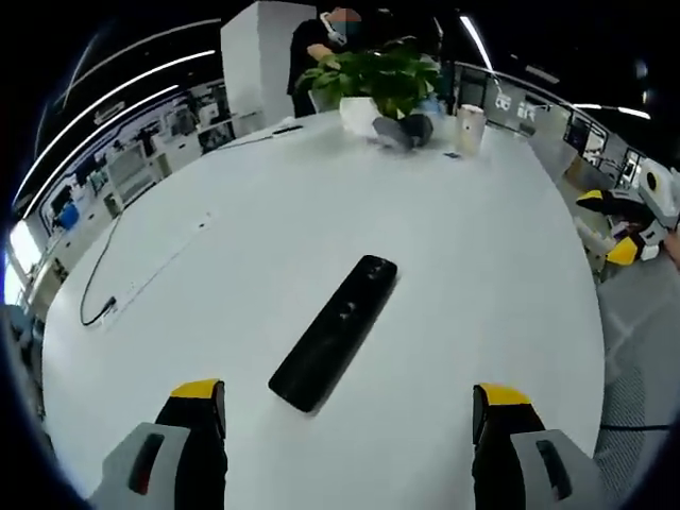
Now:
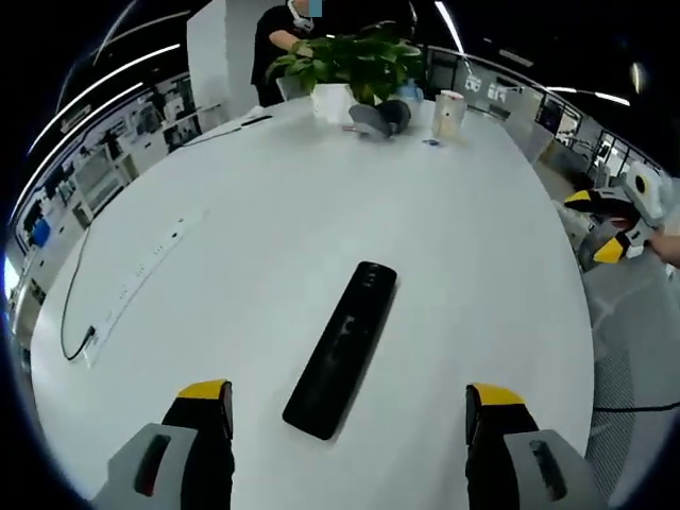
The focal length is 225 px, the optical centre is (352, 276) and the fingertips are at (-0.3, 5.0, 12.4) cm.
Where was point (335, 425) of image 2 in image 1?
[317, 398]
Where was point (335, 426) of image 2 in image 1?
[317, 399]
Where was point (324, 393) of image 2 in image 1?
[311, 368]
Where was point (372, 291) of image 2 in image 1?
[374, 282]
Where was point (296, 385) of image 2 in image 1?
[285, 358]
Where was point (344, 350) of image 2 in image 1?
[336, 331]
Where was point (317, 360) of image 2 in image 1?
[308, 339]
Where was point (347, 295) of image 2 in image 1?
[347, 284]
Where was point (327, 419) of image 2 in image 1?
[311, 392]
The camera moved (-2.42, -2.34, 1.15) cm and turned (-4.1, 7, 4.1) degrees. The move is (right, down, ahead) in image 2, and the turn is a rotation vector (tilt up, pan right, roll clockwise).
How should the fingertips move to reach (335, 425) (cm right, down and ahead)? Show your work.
Same point in image 1: (317, 398)
Lens distortion: too large to triangulate
Depth: about 13.1 cm
Right of the camera: about -1.2 cm
Down from the camera: about 10.3 cm
Offset = (right, down, depth) - fingertips = (-1.2, 10.3, 13.1) - (-0.3, 5.0, 12.4) = (-0.9, 5.3, 0.7) cm
Would closing now pinch that exact spot? no
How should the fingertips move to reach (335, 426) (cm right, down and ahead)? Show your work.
Same point in image 1: (317, 399)
Lens distortion: too large to triangulate
Depth: about 13.0 cm
Right of the camera: about -1.2 cm
Down from the camera: about 10.4 cm
Offset = (right, down, depth) - fingertips = (-1.2, 10.4, 13.0) - (-0.3, 5.0, 12.4) = (-0.9, 5.4, 0.6) cm
Would closing now pinch that exact spot? no
